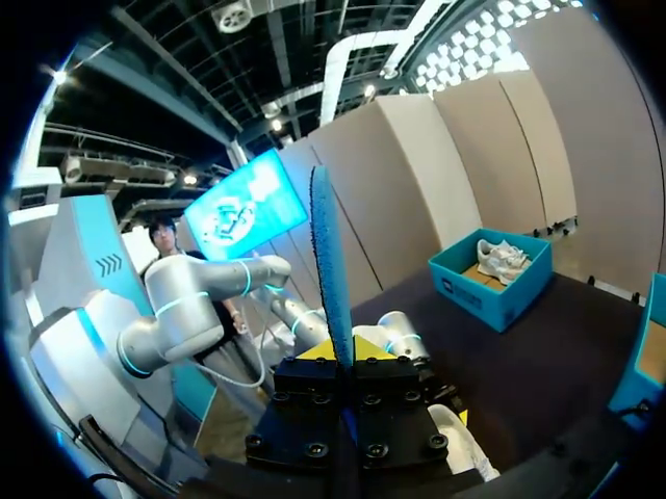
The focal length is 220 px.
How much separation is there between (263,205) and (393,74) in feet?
18.841

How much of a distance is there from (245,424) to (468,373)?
1.952 m

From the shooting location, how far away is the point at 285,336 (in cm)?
193.7

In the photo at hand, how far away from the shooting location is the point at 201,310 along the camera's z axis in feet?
1.043

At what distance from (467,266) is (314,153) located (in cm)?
158.1

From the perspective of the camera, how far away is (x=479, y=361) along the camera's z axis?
17.45 inches

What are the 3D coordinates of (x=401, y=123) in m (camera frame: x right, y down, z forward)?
(0.441, -1.094, 1.530)

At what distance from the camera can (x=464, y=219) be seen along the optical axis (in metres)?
1.928

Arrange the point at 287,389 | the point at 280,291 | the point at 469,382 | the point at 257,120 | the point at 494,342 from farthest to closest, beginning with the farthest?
the point at 257,120 → the point at 280,291 → the point at 494,342 → the point at 469,382 → the point at 287,389

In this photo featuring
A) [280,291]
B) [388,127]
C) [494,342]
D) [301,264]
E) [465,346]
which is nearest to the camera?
[494,342]

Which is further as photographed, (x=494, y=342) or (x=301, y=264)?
(x=301, y=264)

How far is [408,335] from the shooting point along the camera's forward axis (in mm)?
521

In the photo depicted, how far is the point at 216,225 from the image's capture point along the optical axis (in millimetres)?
1623

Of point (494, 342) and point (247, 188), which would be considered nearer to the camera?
point (494, 342)

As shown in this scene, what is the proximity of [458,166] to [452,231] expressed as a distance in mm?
679

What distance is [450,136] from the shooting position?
179.9cm

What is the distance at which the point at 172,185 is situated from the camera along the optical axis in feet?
15.243

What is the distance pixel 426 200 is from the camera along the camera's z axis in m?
1.675

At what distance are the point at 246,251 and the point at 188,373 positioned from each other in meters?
1.638

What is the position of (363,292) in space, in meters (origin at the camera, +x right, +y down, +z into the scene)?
(0.167, 0.380, 2.240)

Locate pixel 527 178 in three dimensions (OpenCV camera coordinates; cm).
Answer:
(162.3, -70.3, 139.3)

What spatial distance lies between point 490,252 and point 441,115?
5.912ft
